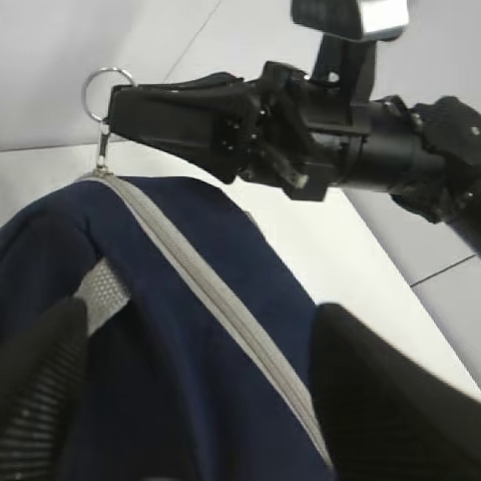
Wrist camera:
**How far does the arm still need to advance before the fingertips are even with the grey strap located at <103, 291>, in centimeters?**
6 centimeters.

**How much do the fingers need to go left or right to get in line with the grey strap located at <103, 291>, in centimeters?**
Just about 4 centimeters to the left.

